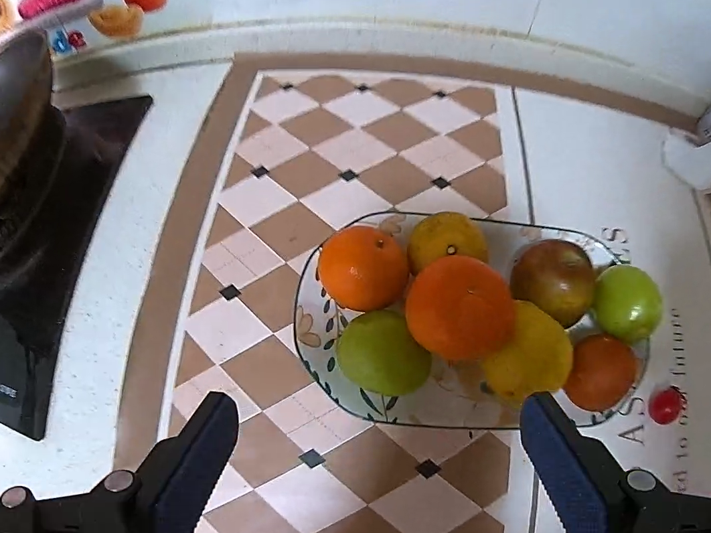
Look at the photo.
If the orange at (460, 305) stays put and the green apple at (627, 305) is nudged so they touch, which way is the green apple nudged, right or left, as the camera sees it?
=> Left
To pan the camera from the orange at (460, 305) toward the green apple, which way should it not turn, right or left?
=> Left
